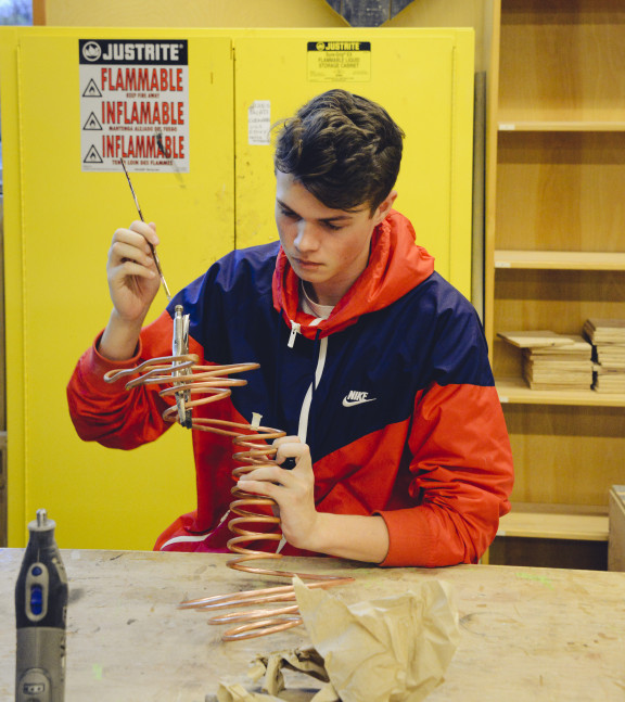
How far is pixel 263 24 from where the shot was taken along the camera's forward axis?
3.27m

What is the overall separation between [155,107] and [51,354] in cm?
95

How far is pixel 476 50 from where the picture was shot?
319 cm

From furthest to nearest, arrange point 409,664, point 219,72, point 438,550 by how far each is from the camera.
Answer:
point 219,72, point 438,550, point 409,664

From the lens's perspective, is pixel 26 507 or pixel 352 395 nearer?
pixel 352 395

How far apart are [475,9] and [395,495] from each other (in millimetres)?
2374

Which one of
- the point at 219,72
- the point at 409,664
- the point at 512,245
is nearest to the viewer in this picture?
the point at 409,664

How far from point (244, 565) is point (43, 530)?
569mm

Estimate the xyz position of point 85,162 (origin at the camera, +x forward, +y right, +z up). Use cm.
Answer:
(278, -80, 67)

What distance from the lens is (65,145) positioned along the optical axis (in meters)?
2.77

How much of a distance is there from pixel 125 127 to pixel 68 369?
882 millimetres

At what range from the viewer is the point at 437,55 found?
2672 millimetres

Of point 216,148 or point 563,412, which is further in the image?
point 563,412

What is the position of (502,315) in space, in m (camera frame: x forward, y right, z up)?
(3.22, 0.78, 0.15)

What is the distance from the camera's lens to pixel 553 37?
3.09 meters

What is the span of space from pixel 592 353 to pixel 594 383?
115mm

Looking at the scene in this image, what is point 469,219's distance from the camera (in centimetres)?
275

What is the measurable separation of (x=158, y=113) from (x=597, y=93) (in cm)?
171

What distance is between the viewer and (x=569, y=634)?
1.12 meters

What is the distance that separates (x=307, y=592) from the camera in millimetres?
944

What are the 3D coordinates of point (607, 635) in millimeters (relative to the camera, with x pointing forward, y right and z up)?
(1122, 420, -405)

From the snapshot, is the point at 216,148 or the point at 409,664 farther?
the point at 216,148

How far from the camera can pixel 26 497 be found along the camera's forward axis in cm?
286
